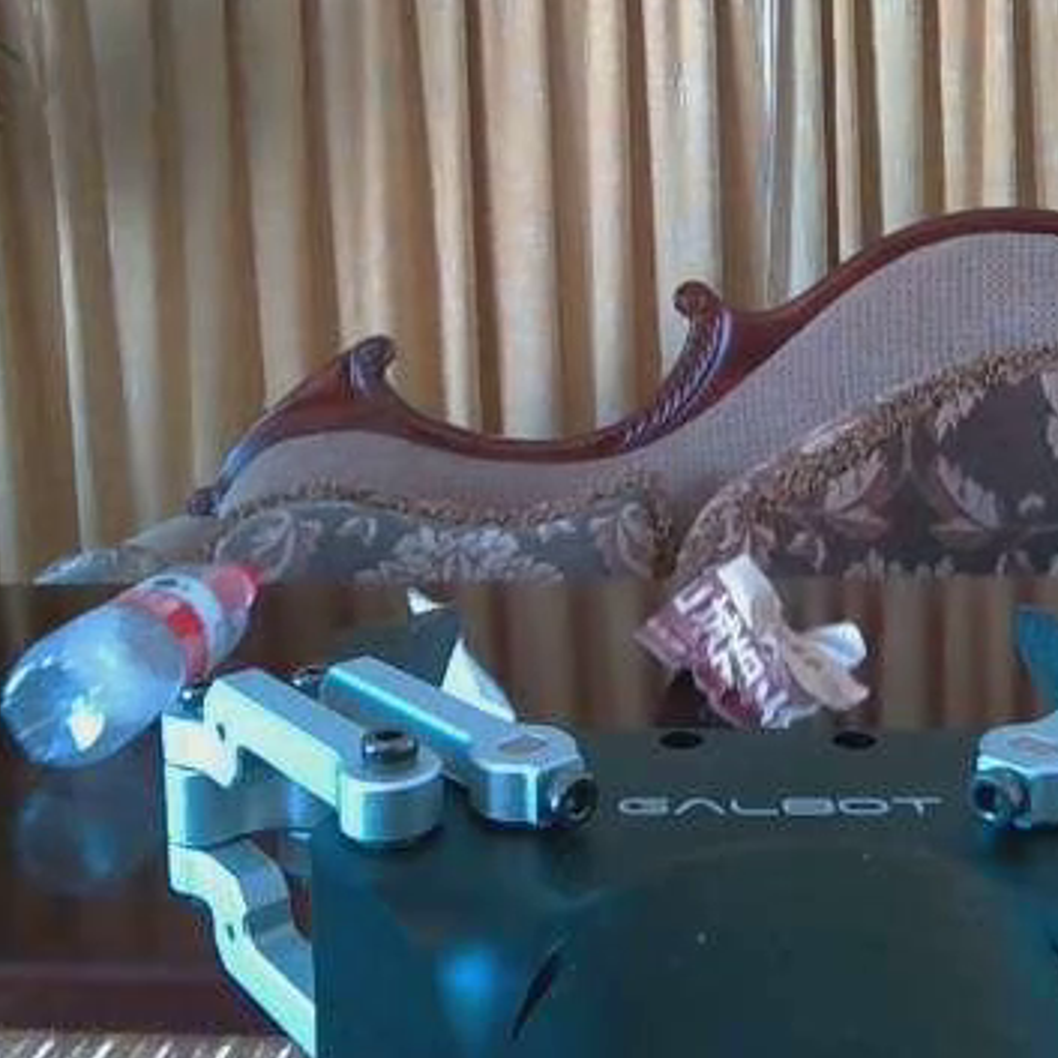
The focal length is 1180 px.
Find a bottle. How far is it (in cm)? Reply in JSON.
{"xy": [127, 660], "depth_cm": 56.1}
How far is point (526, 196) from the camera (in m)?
2.511
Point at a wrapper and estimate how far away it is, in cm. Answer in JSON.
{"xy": [750, 645], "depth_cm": 56.3}
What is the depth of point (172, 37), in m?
2.545
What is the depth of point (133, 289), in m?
2.613
